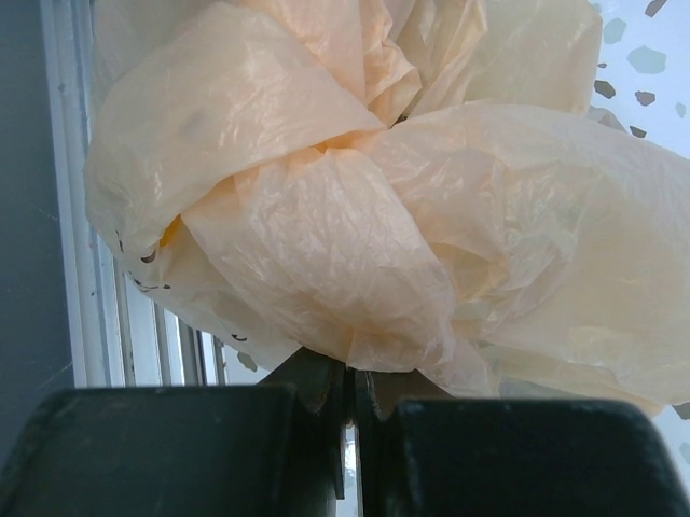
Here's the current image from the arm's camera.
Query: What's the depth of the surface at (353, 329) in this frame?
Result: Approximately 89 mm
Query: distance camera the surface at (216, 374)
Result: Approximately 293 mm
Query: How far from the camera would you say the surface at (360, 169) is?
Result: Approximately 82 mm
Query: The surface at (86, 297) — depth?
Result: Approximately 310 mm
